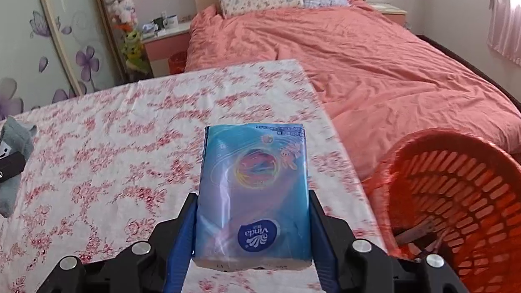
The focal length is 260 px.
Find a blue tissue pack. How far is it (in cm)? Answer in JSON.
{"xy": [252, 219], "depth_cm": 9.8}
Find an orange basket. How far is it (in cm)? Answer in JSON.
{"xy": [446, 177], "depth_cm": 31.9}
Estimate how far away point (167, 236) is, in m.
0.081
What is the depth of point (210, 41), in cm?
137.0
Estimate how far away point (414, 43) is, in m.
1.207
